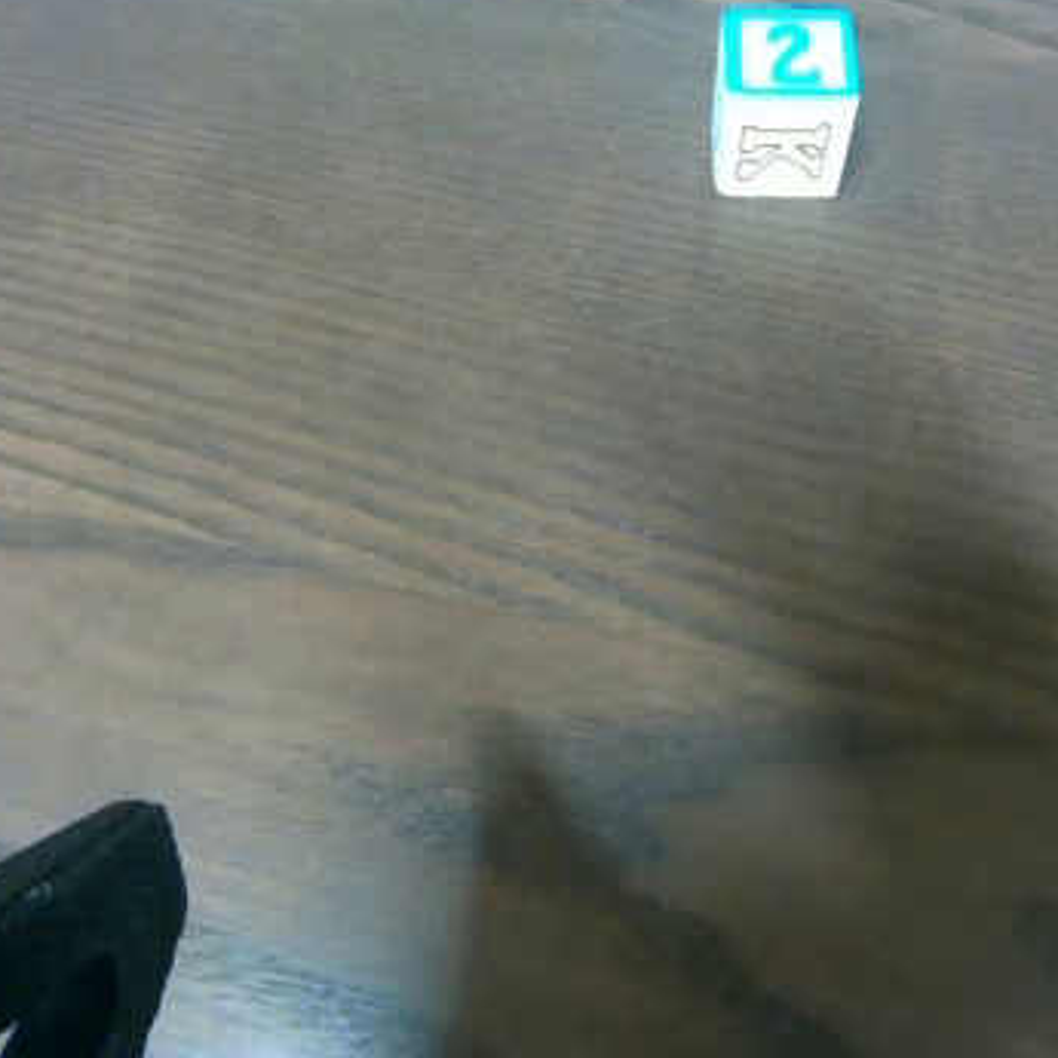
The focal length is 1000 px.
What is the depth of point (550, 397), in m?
0.212
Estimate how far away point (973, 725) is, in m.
0.179
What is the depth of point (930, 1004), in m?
0.158
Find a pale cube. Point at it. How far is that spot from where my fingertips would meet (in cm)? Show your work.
Where the fingertips would meet: pixel (617, 860), depth ≈ 9.5 cm
Pale cube: pixel (786, 50), depth ≈ 21.8 cm
Ahead = object depth − fingertip depth = 21.8 − 9.5 = 12.3 cm
Right of the fingertips ≈ 3.6 cm
Down from the fingertips ≈ -13.4 cm
Total distance = √(ahead² + right² + down²) = √(12.3² + 3.6² + (-13.4)²) = 18.5 cm
